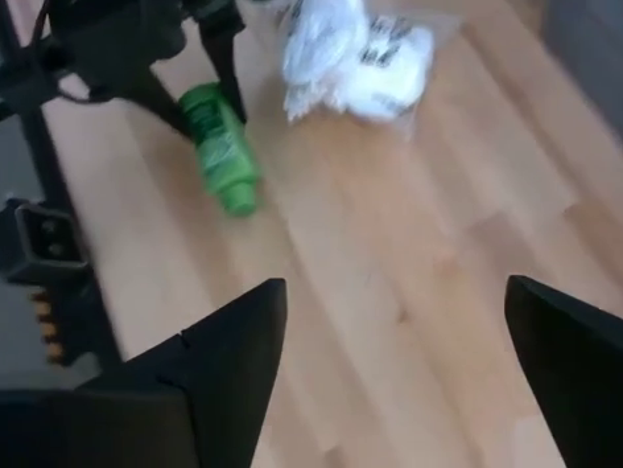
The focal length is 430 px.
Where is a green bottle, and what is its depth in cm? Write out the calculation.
Location: (225, 155)
Edge pixels: (201, 85), (244, 215)
Span in the image = sqrt((244 - 201)^2 + (215 - 85)^2) = 137 px
True span: about 9.8 cm
Distance = focal length * true span / span in the image = 430 * 9.8 / 137 = 30.8 cm
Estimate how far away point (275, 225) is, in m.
0.302
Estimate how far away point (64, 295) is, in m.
0.306
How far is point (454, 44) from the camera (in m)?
0.316
